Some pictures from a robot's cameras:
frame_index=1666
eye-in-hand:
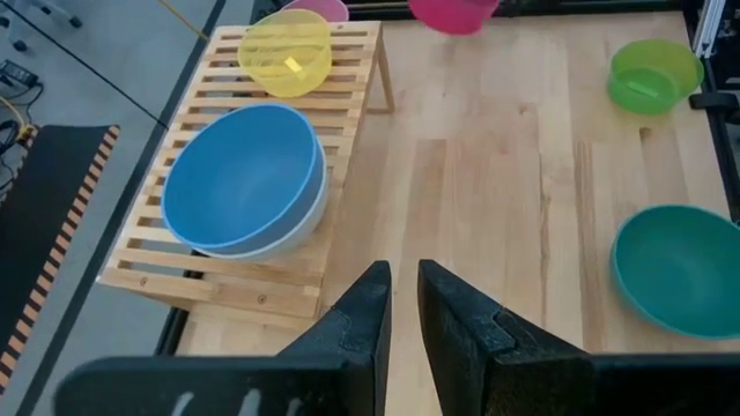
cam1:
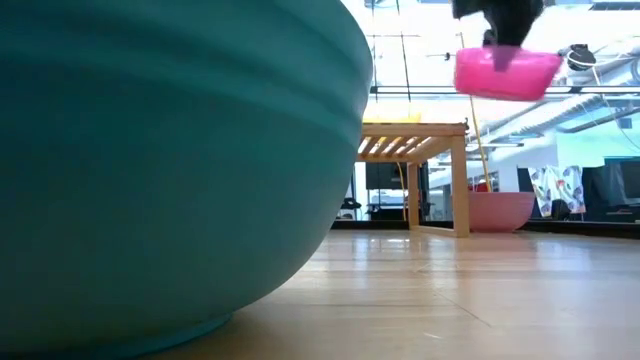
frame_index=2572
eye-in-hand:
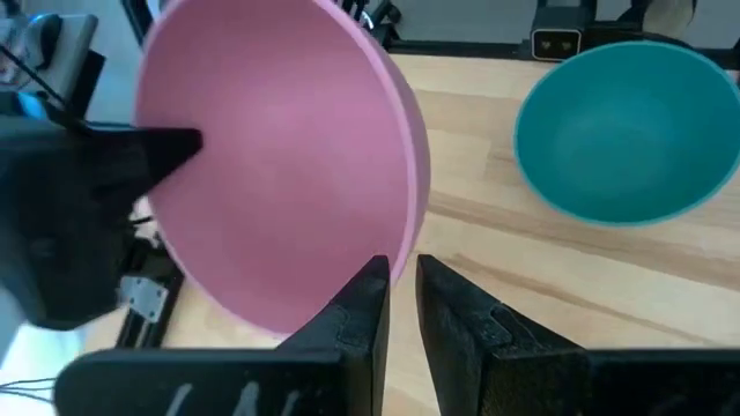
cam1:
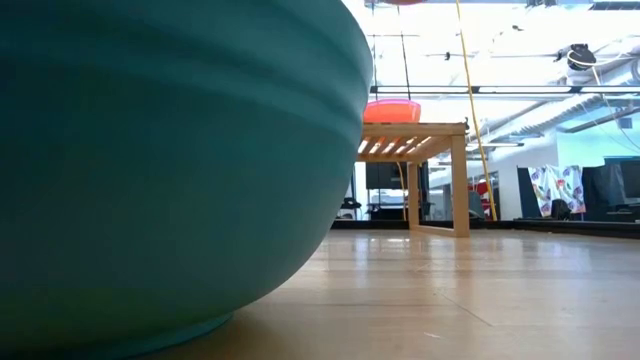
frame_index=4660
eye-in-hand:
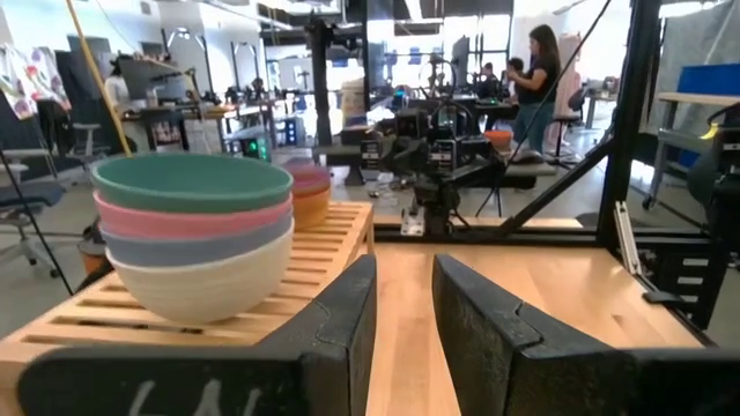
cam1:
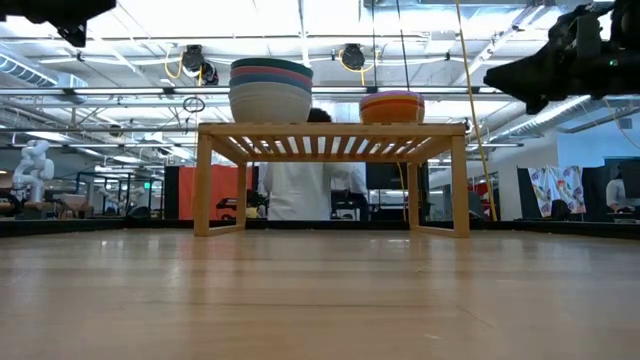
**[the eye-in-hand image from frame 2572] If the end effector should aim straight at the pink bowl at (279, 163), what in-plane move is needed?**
About 0.061 meters left and 0.010 meters up.

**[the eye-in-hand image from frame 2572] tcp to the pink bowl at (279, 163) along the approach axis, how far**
The pink bowl at (279, 163): 0.103 meters.

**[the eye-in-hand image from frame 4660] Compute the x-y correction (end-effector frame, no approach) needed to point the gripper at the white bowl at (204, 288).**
I'd say 0.131 meters left and 0.087 meters down.

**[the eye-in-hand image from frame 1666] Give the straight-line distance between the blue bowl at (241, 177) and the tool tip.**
About 0.315 meters from the blue bowl at (241, 177).

